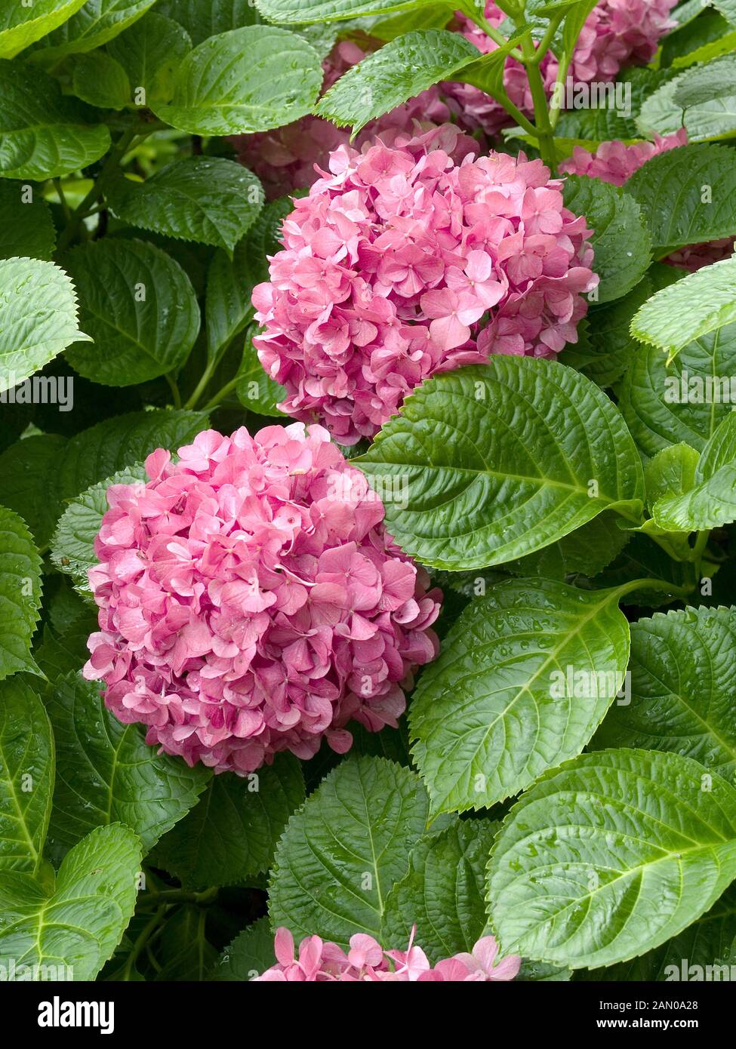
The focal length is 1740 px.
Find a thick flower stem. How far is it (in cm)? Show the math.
Position in the image: (540, 105)
Endpoints: (527, 35), (552, 173)
Size in pixels = sqrt((552 - 527)^2 + (173 - 35)^2) = 140 px
True size ≈ 7.8 cm
Distance from the camera = focal length * true size / size in pixels = 1740 * 7.8 / 140 = 96.9 cm
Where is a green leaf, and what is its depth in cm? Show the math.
Position in the image: (502, 462)
Endpoints: (374, 486), (628, 435)
Size in pixels = sqrt((628 - 374)^2 + (486 - 435)^2) = 259 px
True size ≈ 12.2 cm
Distance from the camera = focal length * true size / size in pixels = 1740 * 12.2 / 259 = 82.0 cm
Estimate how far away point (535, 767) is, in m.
0.774
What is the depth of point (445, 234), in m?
0.859
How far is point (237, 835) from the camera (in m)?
0.889
